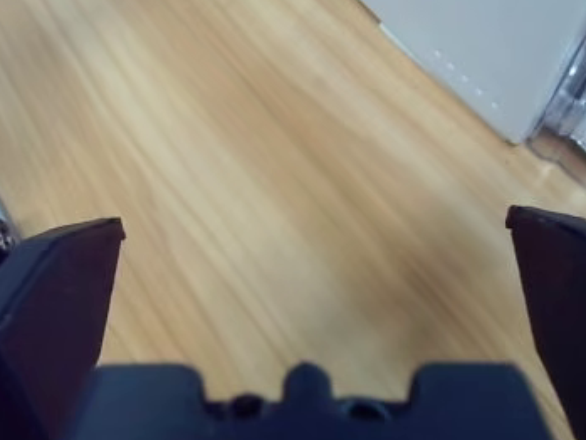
Operator: distance from camera to the point at [371, 321]? No need to be exact.
Robot: ~263 millimetres
Operator: From the camera's point of view, which is nearer: the point at [519, 340] or the point at [294, 89]?
Robot: the point at [519, 340]
Operator: Estimate how far from the lens the point at [373, 209] is. No need to be exact.
Robot: ~289 millimetres
Operator: How far away from the viewer does the point at [445, 172] sit? No need to be exact.
Robot: ~292 millimetres
Operator: Is the point at [56, 141] farther from the camera than the point at [492, 187], or is it the other way around?
Robot: the point at [56, 141]
Operator: Distance between the point at [373, 209] and the point at [519, 340] please
No need to be exact.
Robot: ~104 millimetres
